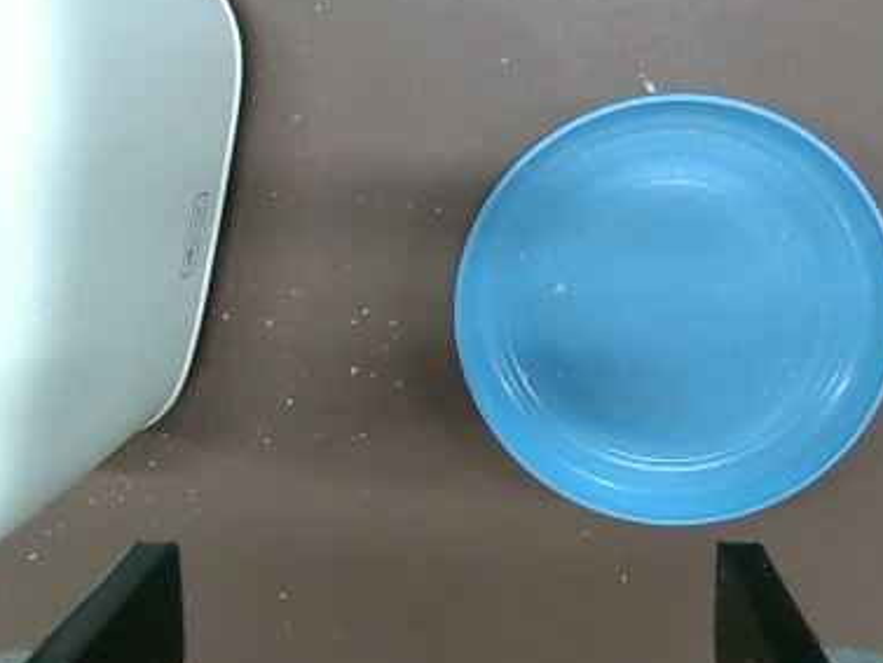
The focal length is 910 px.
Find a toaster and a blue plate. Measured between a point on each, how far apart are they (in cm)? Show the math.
Toaster: at (15, 78), depth ~ 26.6 cm
Blue plate: at (680, 291), depth ~ 42.2 cm
Difference across the image ~ 23.7 cm
Depth difference = 42.2 - 26.6 = 15.6 cm
Distance = sqrt(difference across the image**2 + depth difference**2) = sqrt(23.7**2 + 15.6**2) = 28.4 cm
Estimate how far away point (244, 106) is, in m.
0.423
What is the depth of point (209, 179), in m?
0.396
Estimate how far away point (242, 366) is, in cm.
44.4
